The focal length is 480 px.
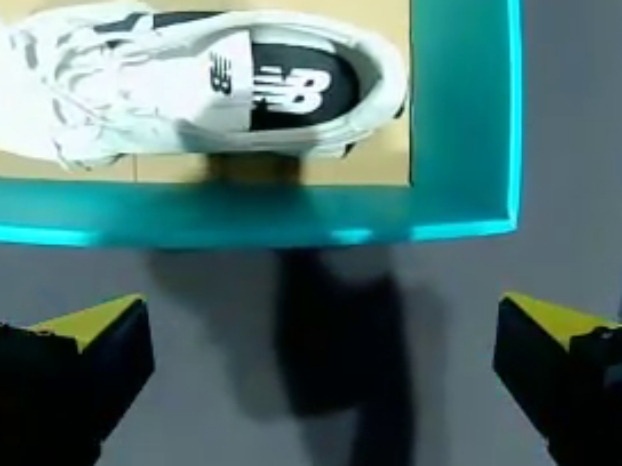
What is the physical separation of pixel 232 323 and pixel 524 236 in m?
0.27

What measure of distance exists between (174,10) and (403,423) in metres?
0.41

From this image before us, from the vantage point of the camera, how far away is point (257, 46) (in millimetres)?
285

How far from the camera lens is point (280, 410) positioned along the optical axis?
1.339ft

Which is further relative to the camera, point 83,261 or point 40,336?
point 83,261

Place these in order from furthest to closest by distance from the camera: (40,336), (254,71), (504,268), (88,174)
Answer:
(504,268) → (88,174) → (254,71) → (40,336)

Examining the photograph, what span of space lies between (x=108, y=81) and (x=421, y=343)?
0.33 meters

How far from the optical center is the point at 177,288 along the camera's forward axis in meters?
0.36

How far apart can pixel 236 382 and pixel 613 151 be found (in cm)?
42.2

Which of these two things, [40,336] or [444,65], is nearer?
[40,336]

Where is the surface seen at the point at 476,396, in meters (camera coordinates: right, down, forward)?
(0.163, 0.171, 0.451)

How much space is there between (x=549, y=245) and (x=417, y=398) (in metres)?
0.19

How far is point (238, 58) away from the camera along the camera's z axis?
0.24 meters

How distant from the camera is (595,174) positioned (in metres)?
0.42

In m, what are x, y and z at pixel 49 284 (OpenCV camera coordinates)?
(-0.205, 0.049, 0.344)

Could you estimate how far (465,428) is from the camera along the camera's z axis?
0.46 m

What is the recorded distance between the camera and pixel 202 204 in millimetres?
276

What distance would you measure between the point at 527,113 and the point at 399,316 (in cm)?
21.1

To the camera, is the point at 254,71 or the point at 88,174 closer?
the point at 254,71

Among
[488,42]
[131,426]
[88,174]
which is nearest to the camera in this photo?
[488,42]

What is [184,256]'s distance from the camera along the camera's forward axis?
0.36 m

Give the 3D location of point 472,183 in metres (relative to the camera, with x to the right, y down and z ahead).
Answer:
(0.098, -0.028, 0.284)

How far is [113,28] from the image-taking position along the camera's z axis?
0.24 metres
